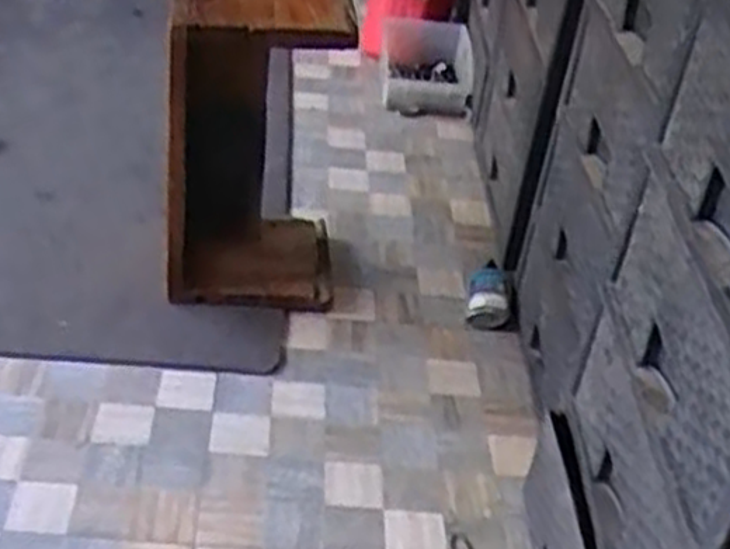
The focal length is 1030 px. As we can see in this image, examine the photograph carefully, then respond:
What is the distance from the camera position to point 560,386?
3.601 feet

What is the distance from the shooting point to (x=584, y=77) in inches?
47.13

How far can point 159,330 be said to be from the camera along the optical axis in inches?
51.05

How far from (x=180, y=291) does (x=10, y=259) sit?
9.45 inches

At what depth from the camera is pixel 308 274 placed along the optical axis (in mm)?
1365

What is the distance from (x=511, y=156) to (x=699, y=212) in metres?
0.750

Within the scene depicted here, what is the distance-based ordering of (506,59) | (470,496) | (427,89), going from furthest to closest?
(427,89)
(506,59)
(470,496)

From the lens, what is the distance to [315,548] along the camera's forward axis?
106.4cm

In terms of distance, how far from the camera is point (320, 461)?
3.828ft

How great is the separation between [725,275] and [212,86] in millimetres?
666

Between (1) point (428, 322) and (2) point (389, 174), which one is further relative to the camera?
(2) point (389, 174)

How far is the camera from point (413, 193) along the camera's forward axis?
5.369ft

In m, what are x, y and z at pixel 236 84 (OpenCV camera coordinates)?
(-0.151, -0.223, 1.211)

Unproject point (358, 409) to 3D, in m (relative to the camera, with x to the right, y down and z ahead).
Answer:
(-0.008, 0.162, 1.244)

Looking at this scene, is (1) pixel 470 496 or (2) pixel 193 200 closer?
(1) pixel 470 496

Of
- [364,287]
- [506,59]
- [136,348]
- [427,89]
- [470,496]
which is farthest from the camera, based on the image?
[427,89]

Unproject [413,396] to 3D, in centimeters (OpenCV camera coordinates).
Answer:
(5.9, 15.0, 127.5)

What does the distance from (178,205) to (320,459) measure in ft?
1.231

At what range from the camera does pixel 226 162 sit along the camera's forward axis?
1278mm

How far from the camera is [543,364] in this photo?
1284 mm

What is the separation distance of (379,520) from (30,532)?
0.366 meters

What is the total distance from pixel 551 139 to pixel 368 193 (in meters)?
0.392

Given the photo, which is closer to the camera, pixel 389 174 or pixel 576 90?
pixel 576 90
